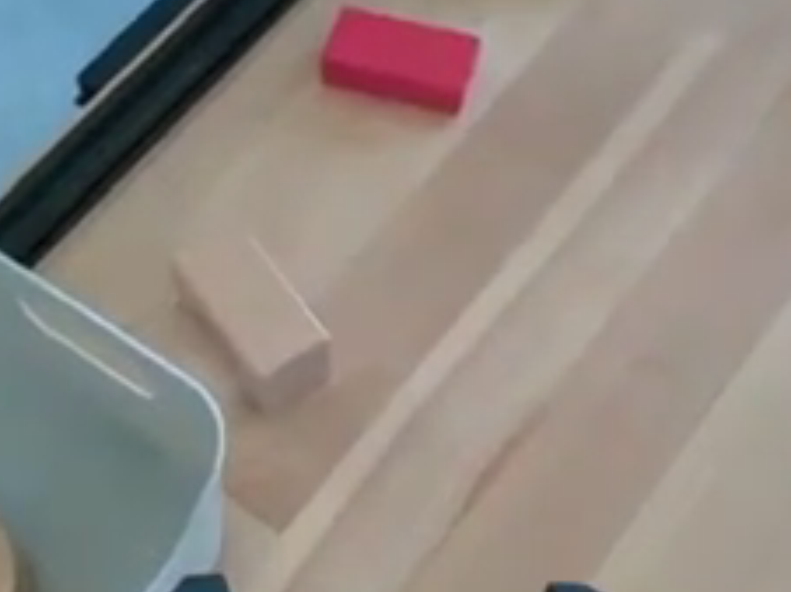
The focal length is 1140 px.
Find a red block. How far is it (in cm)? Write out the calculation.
Location: (397, 57)
Edge pixels: (325, 42), (472, 76)
Size in the image = √((472 − 325)² + (76 − 42)²) = 151 px
Physical size ≈ 6.2 cm
Distance from the camera = focal length × physical size / size in the image = 1140 × 6.2 / 151 = 46.8 cm
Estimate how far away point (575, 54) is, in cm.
48.1
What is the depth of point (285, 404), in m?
0.419
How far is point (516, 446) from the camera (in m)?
0.409
